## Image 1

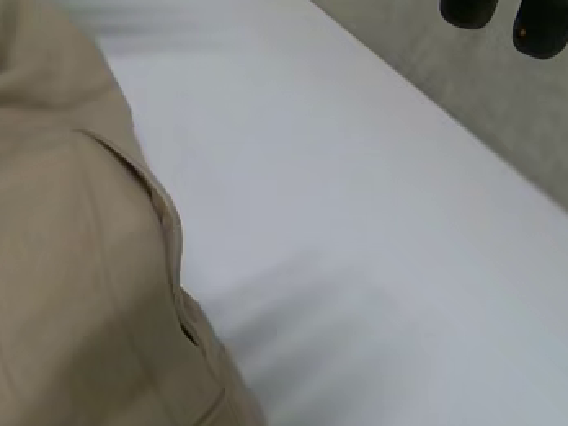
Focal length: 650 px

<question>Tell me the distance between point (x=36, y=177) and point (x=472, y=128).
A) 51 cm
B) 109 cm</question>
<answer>A</answer>
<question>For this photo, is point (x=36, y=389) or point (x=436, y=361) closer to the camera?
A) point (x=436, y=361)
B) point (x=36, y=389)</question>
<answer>B</answer>
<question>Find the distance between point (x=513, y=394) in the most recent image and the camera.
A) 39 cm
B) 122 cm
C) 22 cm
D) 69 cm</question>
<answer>A</answer>
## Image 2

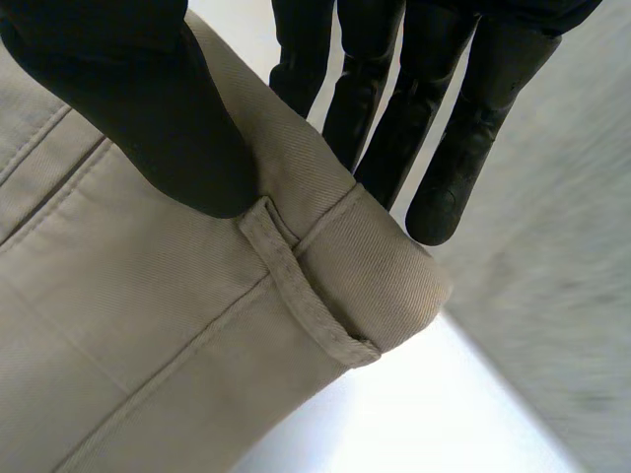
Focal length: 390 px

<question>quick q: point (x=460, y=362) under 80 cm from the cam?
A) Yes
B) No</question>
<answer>A</answer>
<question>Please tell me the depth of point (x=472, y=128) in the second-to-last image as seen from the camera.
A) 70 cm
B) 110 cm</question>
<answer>A</answer>
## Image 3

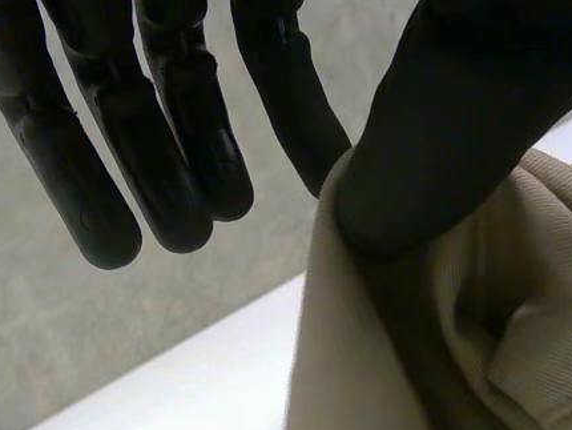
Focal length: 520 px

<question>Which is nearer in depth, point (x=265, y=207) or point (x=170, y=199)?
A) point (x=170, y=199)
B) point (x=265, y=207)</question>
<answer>A</answer>
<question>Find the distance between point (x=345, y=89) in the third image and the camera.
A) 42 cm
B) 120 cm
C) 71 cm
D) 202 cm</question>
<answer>C</answer>
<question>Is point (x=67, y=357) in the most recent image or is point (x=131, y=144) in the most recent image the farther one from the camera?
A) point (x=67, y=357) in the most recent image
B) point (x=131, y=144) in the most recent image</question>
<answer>A</answer>
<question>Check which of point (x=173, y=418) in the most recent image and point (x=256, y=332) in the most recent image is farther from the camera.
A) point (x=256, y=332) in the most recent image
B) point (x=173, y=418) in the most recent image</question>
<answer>A</answer>
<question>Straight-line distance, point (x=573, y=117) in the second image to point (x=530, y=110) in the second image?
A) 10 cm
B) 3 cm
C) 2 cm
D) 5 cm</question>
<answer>D</answer>
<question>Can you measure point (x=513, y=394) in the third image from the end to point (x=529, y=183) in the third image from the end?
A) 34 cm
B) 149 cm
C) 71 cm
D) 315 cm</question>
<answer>A</answer>
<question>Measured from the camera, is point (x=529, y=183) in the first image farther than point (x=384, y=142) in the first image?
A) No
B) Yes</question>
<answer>B</answer>
